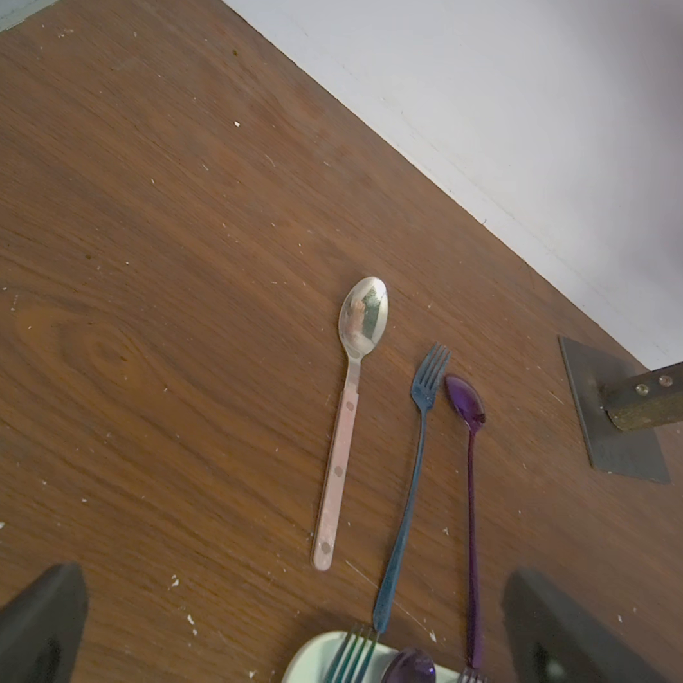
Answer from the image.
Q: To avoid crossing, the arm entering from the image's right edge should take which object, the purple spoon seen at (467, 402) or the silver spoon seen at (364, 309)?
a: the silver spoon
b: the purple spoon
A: b
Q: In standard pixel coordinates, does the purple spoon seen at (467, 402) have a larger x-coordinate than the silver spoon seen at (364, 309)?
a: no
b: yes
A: b
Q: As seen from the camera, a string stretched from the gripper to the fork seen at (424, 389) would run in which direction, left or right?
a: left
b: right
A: b
